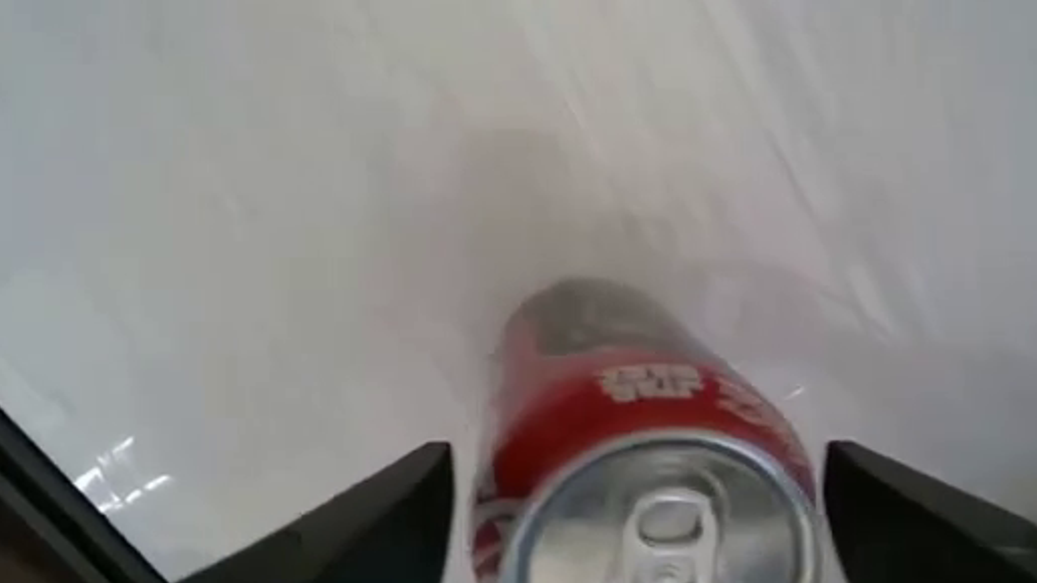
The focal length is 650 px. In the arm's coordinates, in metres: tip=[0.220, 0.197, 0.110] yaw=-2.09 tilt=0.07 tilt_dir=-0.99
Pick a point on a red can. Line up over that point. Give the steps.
Red can: at (640, 511)
Going straight down, the gripper lands at: (650, 472)
Gap right in the image: about -0.003 m
Gap up in the image: about -0.001 m
Image right, in the arm's axes = (cos(yaw), sin(yaw)) = (cos(-2.09), sin(-2.09)) = (-0.496, -0.868)
Image up, in the arm's axes = (-sin(yaw), cos(yaw)) = (0.868, -0.496)
Move = gap right * image right + gap up * image up = -0.003 * (-0.496, -0.868) + (-0.001) * (0.868, -0.496) = (0.001, 0.003) m
Target = tip + move = (0.220, 0.197) + (0.001, 0.003) = (0.221, 0.200) m
Distance to move = sqrt(0.001^2 + 0.003^2) = 0.003 m
Lined up before moving (within 0.02 m)? 0.003 < 0.02, so yes
